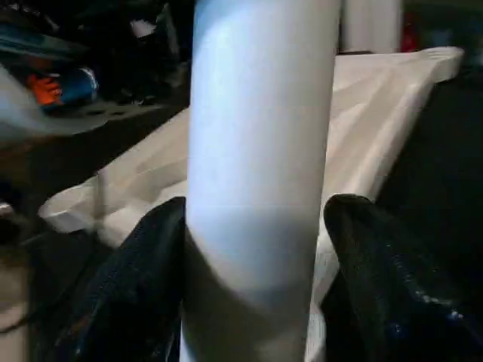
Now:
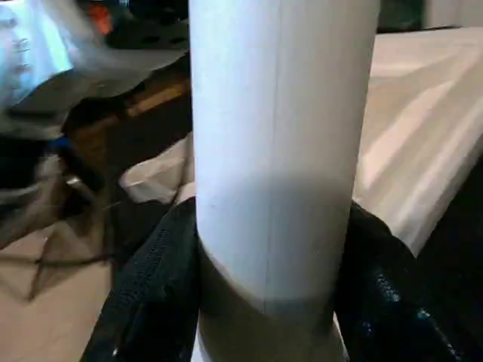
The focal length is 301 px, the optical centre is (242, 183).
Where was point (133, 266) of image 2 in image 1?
on the gripper
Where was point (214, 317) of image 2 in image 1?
on the gripper
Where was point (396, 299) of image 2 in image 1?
on the gripper
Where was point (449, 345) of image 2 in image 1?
on the gripper
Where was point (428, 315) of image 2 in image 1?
on the gripper
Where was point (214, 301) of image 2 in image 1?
on the gripper
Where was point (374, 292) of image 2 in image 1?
on the gripper
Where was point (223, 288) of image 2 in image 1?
on the gripper
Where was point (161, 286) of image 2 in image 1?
on the gripper
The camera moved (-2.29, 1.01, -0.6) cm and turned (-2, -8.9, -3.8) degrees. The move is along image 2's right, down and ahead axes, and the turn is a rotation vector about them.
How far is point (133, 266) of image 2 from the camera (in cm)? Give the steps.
Match in image 1: it moves with the camera, so can't triangulate
Estimated depth: about 6.8 cm
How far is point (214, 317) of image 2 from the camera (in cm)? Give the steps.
Match in image 1: it moves with the camera, so can't triangulate
Estimated depth: about 8.1 cm
